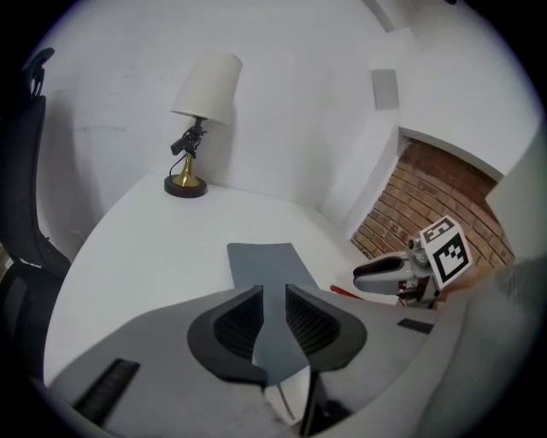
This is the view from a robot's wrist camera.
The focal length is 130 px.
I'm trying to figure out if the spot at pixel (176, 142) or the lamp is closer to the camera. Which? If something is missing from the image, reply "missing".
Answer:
the lamp
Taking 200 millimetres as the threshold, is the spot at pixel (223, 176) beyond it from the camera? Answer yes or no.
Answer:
yes
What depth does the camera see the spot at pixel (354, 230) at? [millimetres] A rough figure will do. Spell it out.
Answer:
eight hundred twenty-one millimetres
